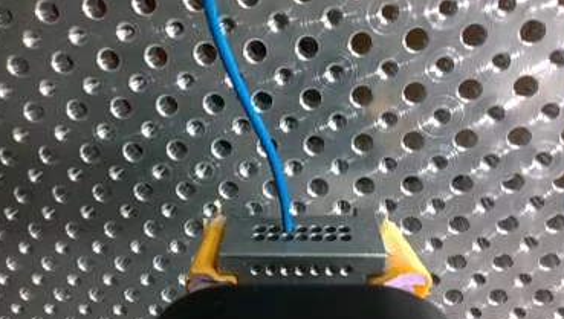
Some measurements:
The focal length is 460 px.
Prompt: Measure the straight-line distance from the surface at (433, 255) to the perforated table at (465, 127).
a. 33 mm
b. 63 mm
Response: b

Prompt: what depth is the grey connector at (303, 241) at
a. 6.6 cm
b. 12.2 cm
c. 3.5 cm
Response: b

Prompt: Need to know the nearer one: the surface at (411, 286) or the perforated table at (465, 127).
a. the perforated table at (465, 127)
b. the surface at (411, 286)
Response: b

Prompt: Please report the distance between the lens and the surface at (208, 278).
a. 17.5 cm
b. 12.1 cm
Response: b

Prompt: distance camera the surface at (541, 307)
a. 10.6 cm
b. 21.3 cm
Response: b

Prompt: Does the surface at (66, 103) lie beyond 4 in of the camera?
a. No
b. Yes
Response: b

